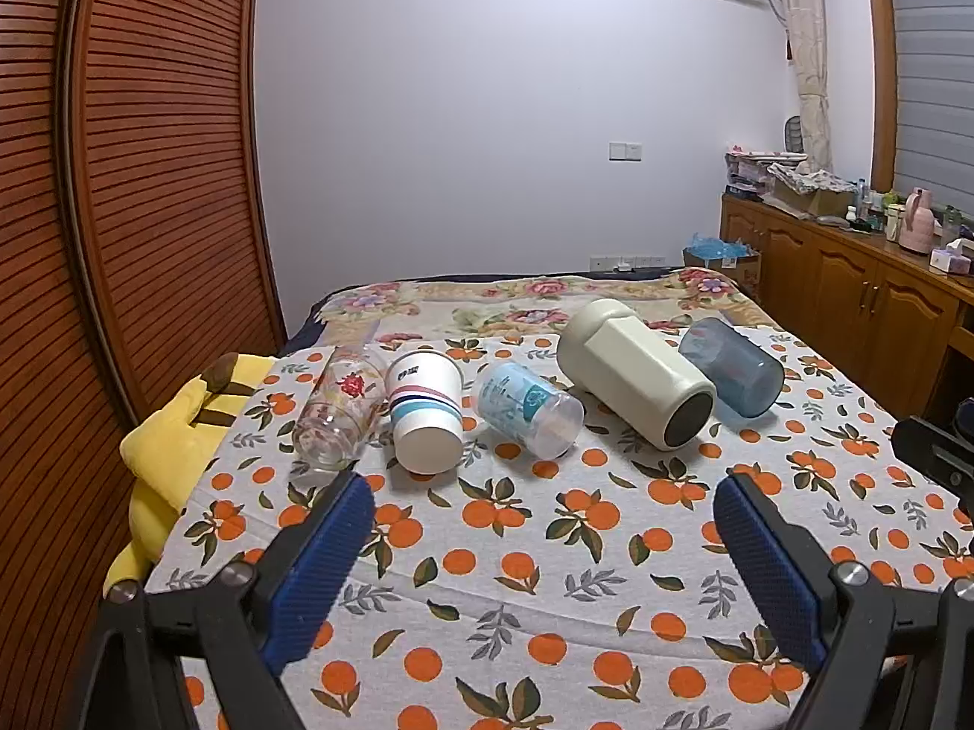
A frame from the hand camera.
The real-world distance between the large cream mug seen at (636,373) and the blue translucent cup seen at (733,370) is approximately 4.3 inches.
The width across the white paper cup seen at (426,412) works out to 2.2 inches.
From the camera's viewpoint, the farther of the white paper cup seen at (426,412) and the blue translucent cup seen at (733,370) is the blue translucent cup.
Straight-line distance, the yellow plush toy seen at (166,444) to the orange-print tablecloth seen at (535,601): 19.6 inches.
